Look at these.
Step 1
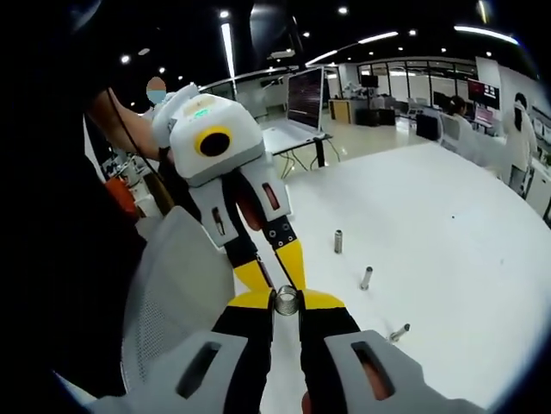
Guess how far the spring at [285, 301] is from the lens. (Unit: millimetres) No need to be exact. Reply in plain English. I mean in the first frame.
That's 108 mm.
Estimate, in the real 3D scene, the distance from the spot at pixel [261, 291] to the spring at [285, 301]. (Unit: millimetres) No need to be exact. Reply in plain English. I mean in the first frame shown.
Estimated: 18 mm.
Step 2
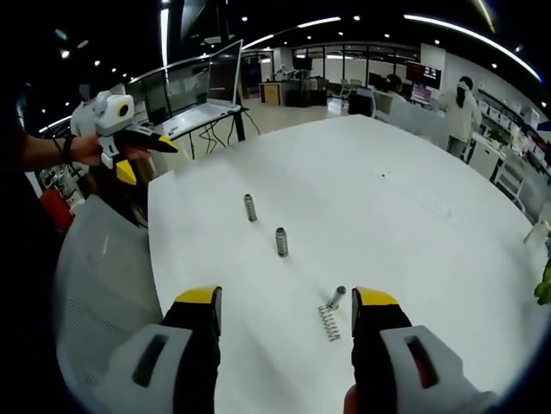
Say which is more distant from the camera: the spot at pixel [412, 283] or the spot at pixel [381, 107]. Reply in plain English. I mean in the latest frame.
The spot at pixel [381, 107] is further.
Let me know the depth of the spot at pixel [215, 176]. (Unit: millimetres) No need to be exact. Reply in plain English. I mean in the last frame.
That's 484 mm.
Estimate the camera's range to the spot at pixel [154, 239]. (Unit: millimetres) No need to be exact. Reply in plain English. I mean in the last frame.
The depth is 323 mm.
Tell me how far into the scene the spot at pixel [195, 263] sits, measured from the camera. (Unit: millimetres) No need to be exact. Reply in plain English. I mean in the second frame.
That's 280 mm.
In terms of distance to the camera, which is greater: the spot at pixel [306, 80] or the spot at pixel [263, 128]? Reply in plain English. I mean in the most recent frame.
The spot at pixel [306, 80], by depth.
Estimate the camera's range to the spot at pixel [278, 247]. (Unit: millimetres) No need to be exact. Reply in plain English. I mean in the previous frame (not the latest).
Maybe 140 mm.
